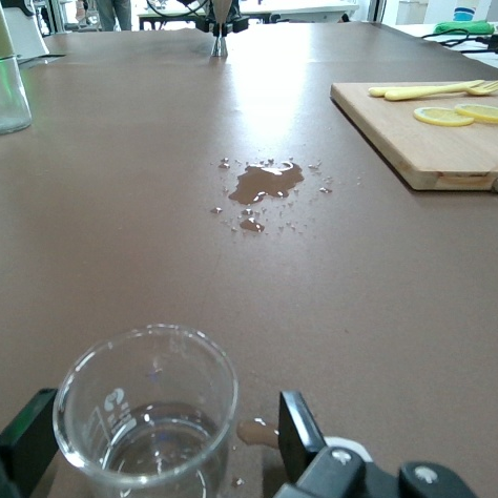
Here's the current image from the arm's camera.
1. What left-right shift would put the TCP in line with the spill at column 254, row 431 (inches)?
1.3 to the right
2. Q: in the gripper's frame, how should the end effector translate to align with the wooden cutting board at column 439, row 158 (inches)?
8.5 to the right, 4.7 up
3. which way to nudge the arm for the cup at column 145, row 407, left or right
left
